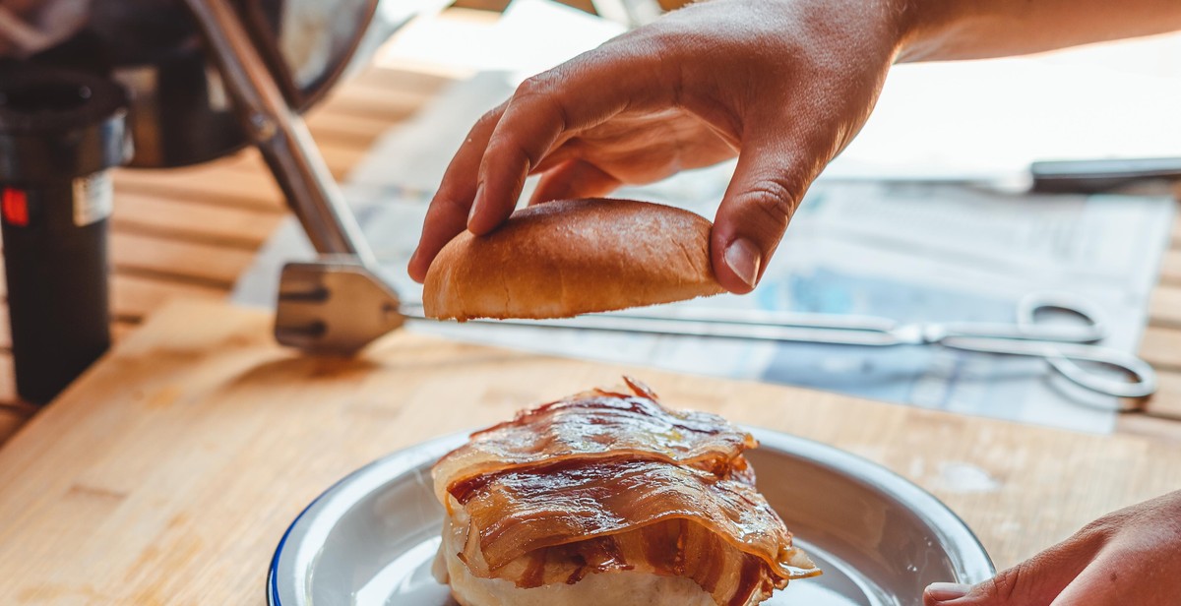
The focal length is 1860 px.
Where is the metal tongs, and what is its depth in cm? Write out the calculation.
Location: (892, 333)
Edge pixels: (402, 310), (1151, 369)
Apparent size = sqrt((1151 - 402)**2 + (369 - 310)**2) = 751 px
Physical size ~ 33.1 cm
Distance = focal length * physical size / apparent size = 1860 * 33.1 / 751 = 82.0 cm
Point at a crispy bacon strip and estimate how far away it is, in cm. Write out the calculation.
Location: (597, 439)
Edge pixels: (435, 464), (749, 434)
Apparent size = sqrt((749 - 435)**2 + (464 - 434)**2) = 315 px
Physical size ~ 10.3 cm
Distance = focal length * physical size / apparent size = 1860 * 10.3 / 315 = 60.8 cm
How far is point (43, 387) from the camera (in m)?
0.76
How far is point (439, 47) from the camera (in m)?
1.16
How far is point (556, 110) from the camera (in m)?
0.58
